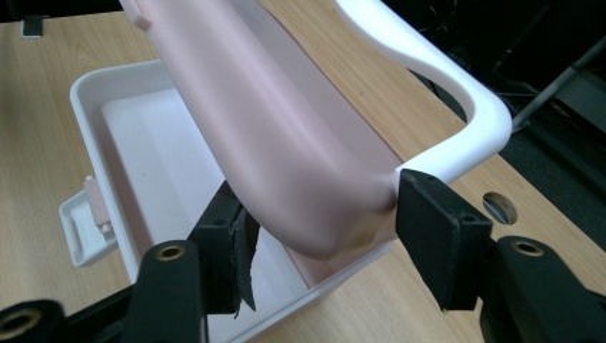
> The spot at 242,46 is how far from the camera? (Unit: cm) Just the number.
9.2
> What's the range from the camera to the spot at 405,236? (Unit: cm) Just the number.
9.3
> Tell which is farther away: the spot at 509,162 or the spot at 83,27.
spot at 509,162
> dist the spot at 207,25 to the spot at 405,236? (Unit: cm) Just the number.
8.8
